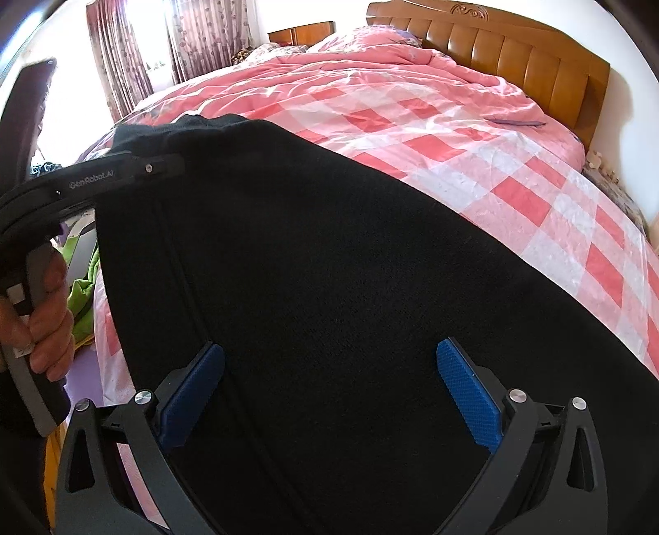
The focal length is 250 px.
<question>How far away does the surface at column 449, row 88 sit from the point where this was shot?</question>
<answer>22.1 inches, roughly.</answer>
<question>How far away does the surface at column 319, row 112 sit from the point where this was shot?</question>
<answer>11.8 inches, roughly.</answer>
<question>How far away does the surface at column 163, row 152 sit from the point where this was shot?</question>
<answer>5.7 inches, roughly.</answer>
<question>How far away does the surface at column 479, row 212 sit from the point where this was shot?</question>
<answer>6.7 inches, roughly.</answer>
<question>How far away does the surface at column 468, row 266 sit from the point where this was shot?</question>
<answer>5.2 inches, roughly.</answer>
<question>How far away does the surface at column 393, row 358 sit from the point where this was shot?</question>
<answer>4.3 inches, roughly.</answer>
